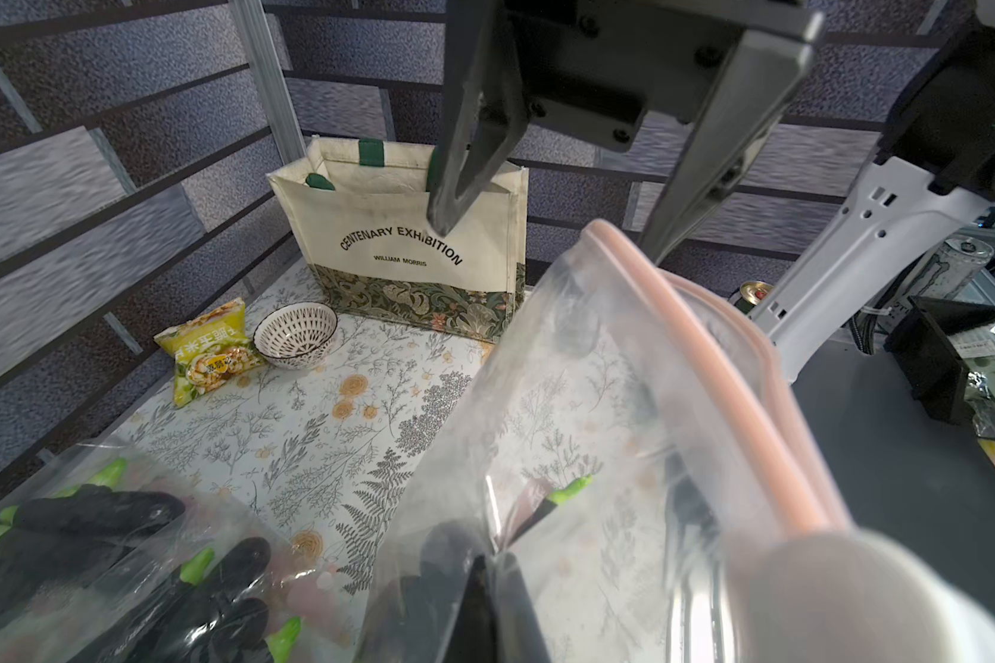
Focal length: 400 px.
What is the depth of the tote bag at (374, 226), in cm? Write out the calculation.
Actual size ≈ 35.0 cm
Edges: (283, 208), (524, 256)
Size in the image = √((524 - 283)² + (256 - 208)²) = 246 px
Depth = focal length × actual size / size in the image = 400 × 35.0 / 246 = 56.9 cm
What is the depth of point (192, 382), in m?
0.554
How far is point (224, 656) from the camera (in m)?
0.340
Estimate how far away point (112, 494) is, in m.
0.423
